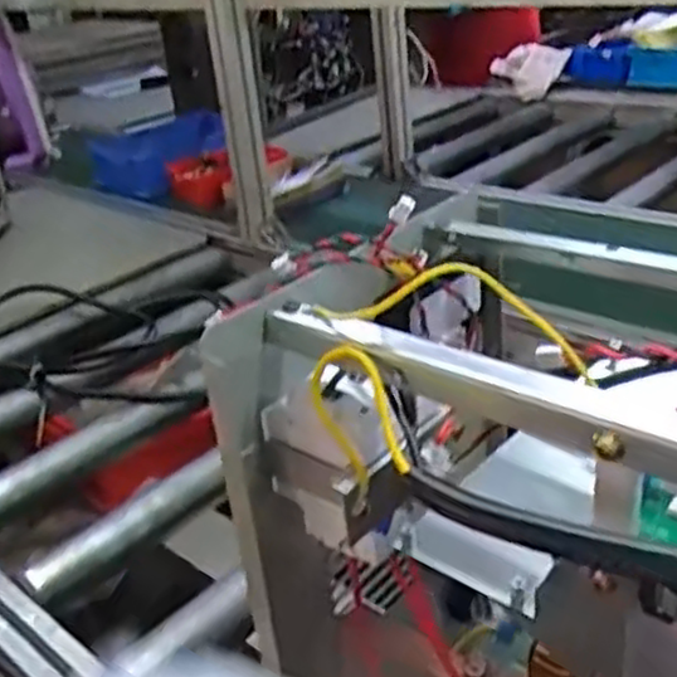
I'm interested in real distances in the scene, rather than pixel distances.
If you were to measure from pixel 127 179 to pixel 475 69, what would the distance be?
4.359ft

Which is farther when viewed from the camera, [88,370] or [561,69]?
[561,69]

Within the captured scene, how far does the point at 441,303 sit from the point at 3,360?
88.4 centimetres

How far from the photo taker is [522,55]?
2.130 metres

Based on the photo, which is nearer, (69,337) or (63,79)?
(69,337)

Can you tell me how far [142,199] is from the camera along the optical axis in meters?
1.665

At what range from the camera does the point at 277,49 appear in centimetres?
211.9

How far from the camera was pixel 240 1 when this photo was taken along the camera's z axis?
1231 mm

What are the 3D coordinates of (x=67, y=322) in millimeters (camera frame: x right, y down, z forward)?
(-386, -23, 1224)

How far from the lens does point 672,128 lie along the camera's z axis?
180.4 cm

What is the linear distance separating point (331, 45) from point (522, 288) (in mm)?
1397

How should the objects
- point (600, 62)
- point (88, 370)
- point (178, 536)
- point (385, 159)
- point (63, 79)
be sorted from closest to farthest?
point (178, 536) < point (88, 370) < point (385, 159) < point (600, 62) < point (63, 79)

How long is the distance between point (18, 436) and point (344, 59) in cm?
156.4

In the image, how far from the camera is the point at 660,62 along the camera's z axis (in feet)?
6.543

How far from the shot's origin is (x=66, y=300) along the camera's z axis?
4.052ft

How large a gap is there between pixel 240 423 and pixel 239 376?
22 millimetres

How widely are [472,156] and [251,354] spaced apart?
1.605 metres

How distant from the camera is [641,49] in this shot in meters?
2.003

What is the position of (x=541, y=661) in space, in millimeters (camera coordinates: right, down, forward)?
(81, 129, 353)

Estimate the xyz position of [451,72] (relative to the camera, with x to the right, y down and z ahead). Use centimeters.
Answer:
(33.5, -79.1, 254.1)

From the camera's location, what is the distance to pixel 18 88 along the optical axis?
6.499ft

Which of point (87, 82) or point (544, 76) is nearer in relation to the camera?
point (544, 76)

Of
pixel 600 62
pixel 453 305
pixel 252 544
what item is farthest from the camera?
pixel 600 62
